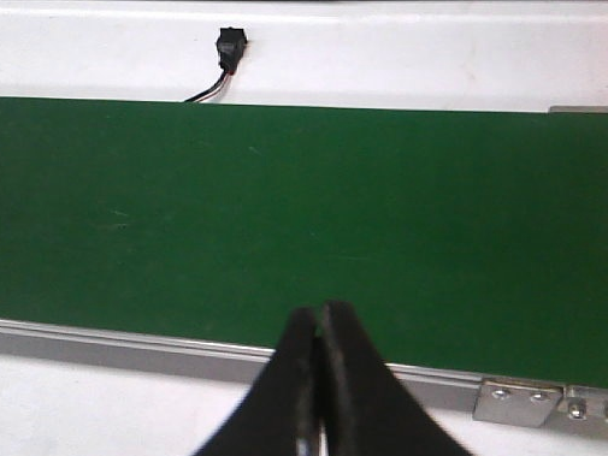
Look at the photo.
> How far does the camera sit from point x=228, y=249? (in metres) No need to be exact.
Around 0.31 m.
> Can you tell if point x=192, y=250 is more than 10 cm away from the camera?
Yes.
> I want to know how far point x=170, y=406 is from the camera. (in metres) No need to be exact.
Around 0.35 m.
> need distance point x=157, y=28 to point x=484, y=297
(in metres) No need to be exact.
Around 0.38 m.
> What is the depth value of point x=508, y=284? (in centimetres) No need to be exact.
Around 28 cm.
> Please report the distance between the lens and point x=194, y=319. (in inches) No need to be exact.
Around 12 in.
